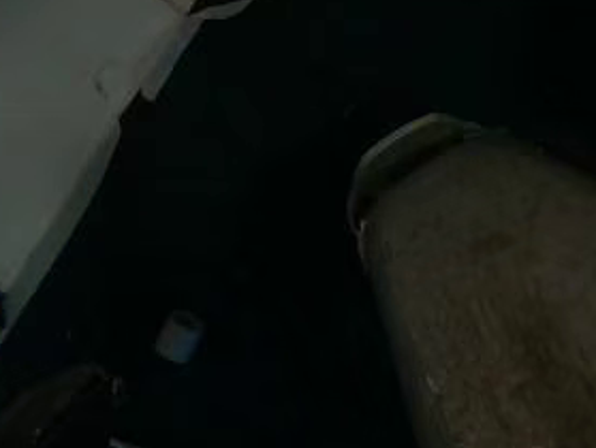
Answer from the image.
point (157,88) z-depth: 461 millimeters
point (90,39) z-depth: 458 millimeters
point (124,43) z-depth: 457 millimeters
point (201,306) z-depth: 478 millimeters
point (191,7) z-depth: 452 millimeters
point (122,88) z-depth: 462 millimeters
